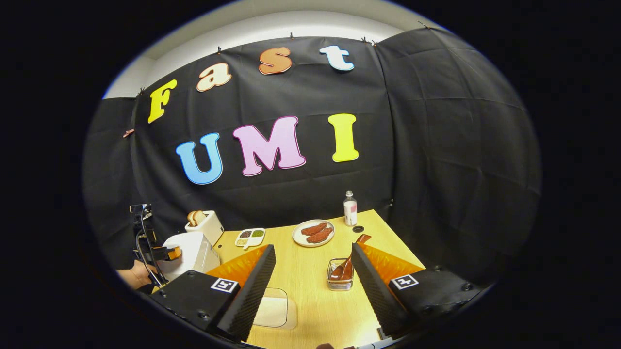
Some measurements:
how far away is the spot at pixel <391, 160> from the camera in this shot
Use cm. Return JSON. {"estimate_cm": 91.1}
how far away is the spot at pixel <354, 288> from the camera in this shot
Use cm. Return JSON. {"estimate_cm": 33.8}
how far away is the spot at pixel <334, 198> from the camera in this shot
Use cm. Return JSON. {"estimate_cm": 89.0}
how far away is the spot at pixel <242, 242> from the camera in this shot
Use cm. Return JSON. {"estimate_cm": 65.0}
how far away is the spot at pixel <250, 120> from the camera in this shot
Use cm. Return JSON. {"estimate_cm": 72.0}
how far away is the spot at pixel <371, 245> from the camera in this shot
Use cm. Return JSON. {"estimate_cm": 51.5}
